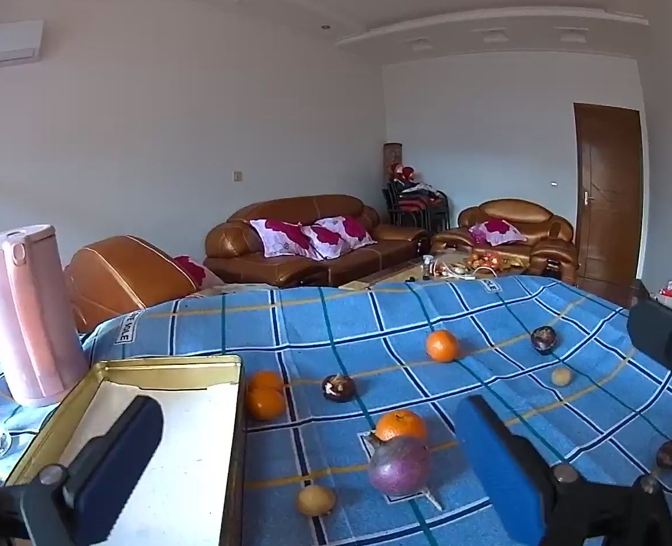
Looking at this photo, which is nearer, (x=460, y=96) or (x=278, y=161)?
(x=278, y=161)

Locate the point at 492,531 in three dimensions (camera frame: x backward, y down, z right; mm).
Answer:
(-193, 189, 124)

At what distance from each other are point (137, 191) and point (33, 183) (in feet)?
2.676

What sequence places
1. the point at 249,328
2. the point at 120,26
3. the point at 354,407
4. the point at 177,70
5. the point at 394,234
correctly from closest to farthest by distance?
the point at 354,407 < the point at 249,328 < the point at 120,26 < the point at 177,70 < the point at 394,234

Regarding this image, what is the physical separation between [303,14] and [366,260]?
263.8cm

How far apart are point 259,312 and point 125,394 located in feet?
0.766

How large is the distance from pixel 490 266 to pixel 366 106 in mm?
3154

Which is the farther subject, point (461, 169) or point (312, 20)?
point (461, 169)

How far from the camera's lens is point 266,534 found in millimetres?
204

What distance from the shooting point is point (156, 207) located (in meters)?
2.403

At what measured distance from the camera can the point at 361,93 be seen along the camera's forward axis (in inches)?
164.00

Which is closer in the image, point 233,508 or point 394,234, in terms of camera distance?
point 233,508

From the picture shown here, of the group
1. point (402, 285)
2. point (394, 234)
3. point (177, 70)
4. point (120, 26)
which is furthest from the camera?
point (394, 234)

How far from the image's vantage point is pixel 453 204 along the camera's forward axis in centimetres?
432.0

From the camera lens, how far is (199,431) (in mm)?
313

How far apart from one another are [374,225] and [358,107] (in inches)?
63.20

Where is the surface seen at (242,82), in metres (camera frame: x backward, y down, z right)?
(-2.825, -1.765, -0.814)

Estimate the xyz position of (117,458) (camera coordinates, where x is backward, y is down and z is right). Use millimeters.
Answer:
(-69, 47, -56)

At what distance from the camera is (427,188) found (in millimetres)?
4135

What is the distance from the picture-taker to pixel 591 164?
3.236 metres

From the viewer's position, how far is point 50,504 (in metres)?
0.044

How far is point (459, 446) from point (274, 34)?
3818mm

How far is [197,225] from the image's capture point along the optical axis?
2.709m
